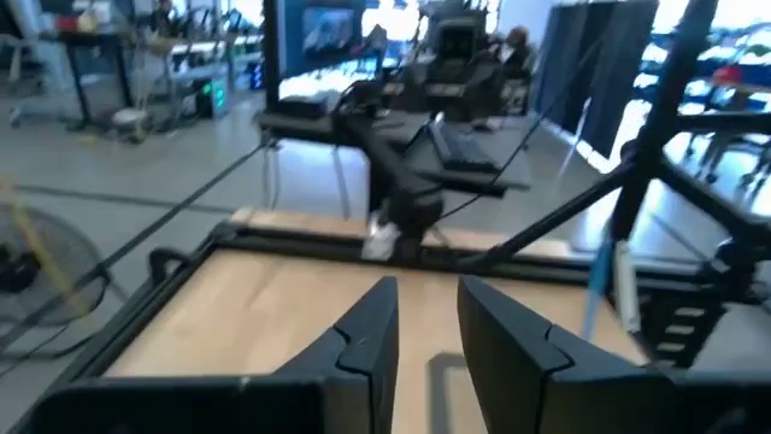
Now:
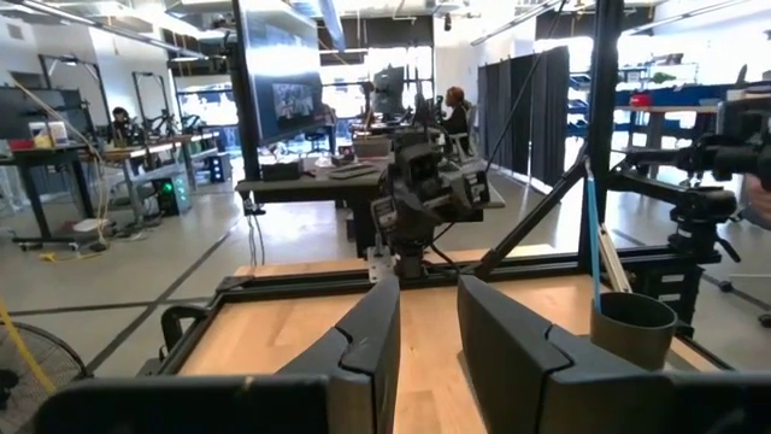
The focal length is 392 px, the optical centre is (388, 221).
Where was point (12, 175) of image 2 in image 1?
[61, 50]
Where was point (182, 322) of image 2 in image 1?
[169, 263]
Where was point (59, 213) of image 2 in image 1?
[101, 98]
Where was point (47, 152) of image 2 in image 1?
[89, 36]
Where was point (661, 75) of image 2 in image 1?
[762, 47]
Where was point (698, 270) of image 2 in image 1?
[721, 308]
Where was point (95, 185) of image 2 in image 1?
[136, 74]
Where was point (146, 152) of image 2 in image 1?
[187, 49]
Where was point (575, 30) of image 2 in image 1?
out of view
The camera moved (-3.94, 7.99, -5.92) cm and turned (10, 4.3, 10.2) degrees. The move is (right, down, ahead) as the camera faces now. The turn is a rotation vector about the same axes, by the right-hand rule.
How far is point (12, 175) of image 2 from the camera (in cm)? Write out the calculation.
Same point in image 1: (61, 50)
Lens distortion: small
With the camera's turn undone = (61, 50) rotated by (-10, -4.3, -10.2) degrees = (5, 180)
Parallax in x = 5 - 12 = -7 px, too small to triangulate
Depth ~ 427.7 cm
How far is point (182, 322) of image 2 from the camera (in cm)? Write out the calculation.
Same point in image 1: (169, 263)
Lens distortion: small
With the camera's turn undone = (169, 263) rotated by (-10, -4.3, -10.2) degrees = (136, 383)
Parallax in y = 383 - 322 = 61 px
Pixels from centre = 383 - 221 = 162 px
Depth = (focal length * move down - pixels from centre * move ahead) / parallax = (392 * 7.99 - 162 * (-5.92)) / 61 = (3132.08 - (-959.04)) / 61 = 4091.12 / 61 = 67.1 cm
